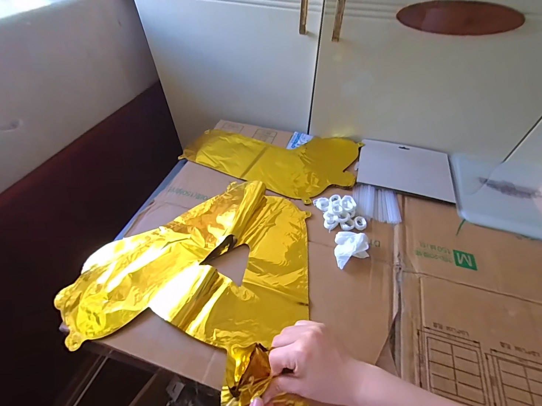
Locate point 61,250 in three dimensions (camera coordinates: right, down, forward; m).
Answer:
(-0.624, 0.142, 0.790)

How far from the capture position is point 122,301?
0.399 m

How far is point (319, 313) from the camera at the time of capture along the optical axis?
15.62 inches

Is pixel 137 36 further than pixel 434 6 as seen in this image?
Yes

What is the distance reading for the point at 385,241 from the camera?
48.1 centimetres

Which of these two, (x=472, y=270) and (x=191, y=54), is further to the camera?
(x=191, y=54)

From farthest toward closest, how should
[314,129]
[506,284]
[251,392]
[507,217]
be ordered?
[314,129] > [507,217] > [506,284] > [251,392]

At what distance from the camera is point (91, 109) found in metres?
0.782

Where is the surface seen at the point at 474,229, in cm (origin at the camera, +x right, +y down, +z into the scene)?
(38.3, 4.9, 49.8)

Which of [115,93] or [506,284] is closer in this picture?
[506,284]

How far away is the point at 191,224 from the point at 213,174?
146mm

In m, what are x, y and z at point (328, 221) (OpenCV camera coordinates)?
(0.108, 0.035, 0.501)

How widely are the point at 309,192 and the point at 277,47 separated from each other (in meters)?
0.393

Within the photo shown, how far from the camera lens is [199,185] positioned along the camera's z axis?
57.1 centimetres

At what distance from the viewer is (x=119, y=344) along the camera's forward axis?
1.219 feet

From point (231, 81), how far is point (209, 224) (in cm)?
47.6

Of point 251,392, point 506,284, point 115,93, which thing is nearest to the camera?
point 251,392

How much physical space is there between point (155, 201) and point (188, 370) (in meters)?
0.327

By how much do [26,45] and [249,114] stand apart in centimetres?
53.0

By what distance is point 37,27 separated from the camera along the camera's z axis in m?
0.603

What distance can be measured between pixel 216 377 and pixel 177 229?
24.6 centimetres

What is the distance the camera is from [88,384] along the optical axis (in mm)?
1048

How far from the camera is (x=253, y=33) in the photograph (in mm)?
673
